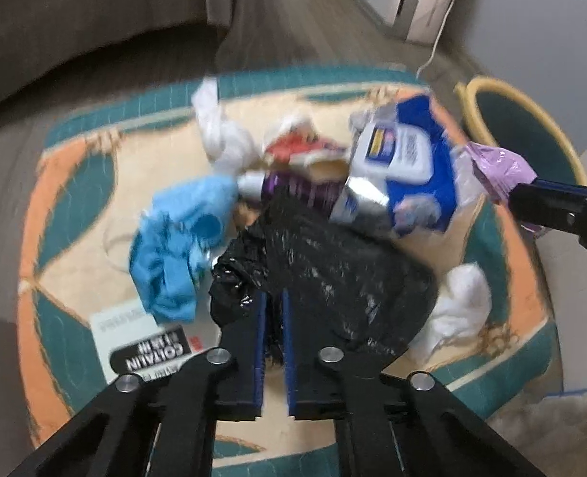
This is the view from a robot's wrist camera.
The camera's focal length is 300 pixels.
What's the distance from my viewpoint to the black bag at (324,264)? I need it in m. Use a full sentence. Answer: The z-distance from the camera to the black bag at (324,264) is 0.15 m.
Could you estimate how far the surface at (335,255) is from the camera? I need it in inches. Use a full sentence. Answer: The estimated depth of the surface at (335,255) from the camera is 6 in.
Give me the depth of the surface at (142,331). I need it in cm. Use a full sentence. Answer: From the viewpoint of this photo, the surface at (142,331) is 17 cm away.
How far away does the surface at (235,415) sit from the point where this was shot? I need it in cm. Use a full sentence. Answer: From the viewpoint of this photo, the surface at (235,415) is 7 cm away.
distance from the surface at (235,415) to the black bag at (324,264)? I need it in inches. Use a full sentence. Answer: The direct distance between the surface at (235,415) and the black bag at (324,264) works out to 4 in.
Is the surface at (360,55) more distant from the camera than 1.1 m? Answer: No
